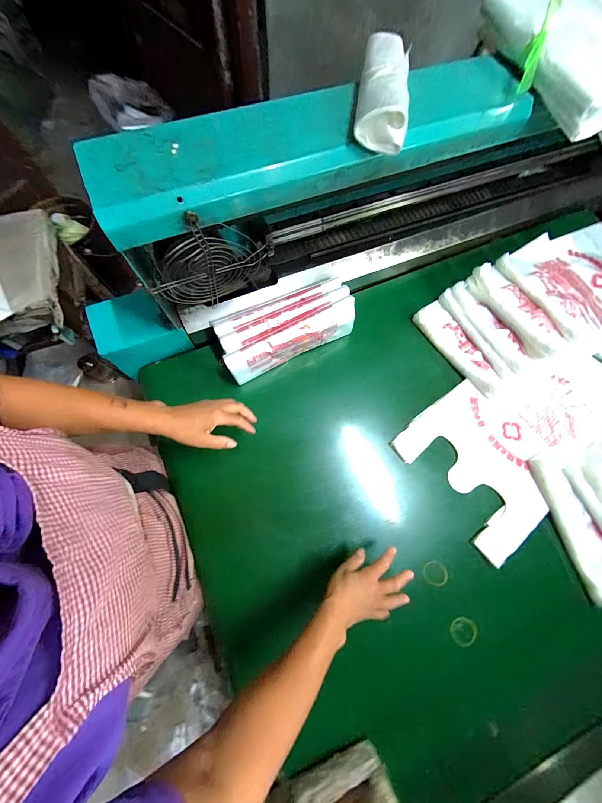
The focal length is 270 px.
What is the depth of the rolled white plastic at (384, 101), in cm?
37.8
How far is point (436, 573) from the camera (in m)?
0.52
